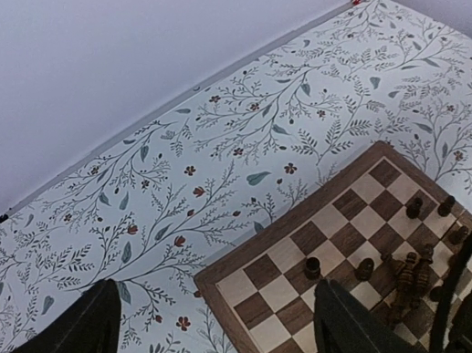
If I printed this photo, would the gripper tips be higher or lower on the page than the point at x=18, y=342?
Higher.
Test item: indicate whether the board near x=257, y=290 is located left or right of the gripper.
right
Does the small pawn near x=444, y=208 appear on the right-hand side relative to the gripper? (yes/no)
Yes.
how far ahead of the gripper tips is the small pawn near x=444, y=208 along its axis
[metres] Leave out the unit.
0.151
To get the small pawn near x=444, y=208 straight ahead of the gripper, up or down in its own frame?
down
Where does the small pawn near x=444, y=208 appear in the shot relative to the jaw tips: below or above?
Above.
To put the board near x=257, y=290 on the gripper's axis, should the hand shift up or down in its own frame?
down
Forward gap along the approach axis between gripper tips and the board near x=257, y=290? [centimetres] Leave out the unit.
13.4
